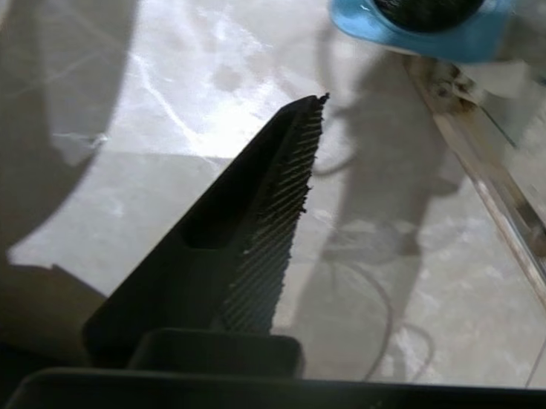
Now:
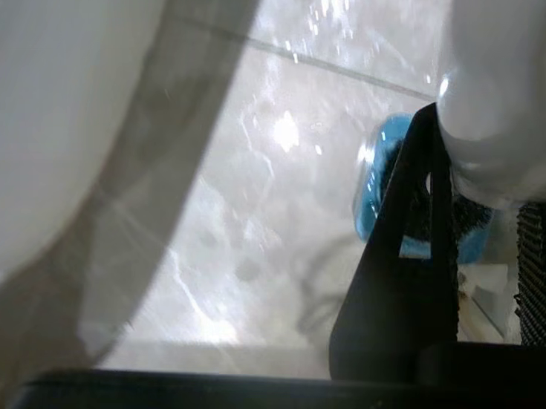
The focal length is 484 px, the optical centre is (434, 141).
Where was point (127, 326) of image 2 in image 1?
[104, 137]
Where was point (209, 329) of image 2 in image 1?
[193, 140]
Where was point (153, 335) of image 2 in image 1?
[133, 145]
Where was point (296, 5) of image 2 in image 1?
out of view
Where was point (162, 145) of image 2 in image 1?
out of view
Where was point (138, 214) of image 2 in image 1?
[86, 10]
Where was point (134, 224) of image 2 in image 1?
[83, 22]
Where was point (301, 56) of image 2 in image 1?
out of view
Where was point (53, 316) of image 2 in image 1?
[19, 125]
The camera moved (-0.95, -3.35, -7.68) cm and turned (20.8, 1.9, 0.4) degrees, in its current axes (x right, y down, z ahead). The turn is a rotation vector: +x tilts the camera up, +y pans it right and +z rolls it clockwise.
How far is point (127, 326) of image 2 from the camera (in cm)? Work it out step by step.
In image 1: (104, 137)
Lens distortion: small
With the camera's turn undone = (104, 137) rotated by (-20.8, -1.9, -0.4) degrees = (57, 325)
Parallax in x = 57 - 127 = -70 px
Pixels from centre = 57 - 434 = -377 px
Depth = (focal length * move right - pixels from centre * move ahead) / parallax = (484 * (-0.95) - (-377) * (-7.68)) / (-70) = (-459.8 - 2895.36) / (-70) = -3355.16 / (-70) = 47.9 cm
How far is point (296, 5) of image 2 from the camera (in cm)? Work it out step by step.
In image 1: out of view, so can't triangulate
Depth: about 51.9 cm
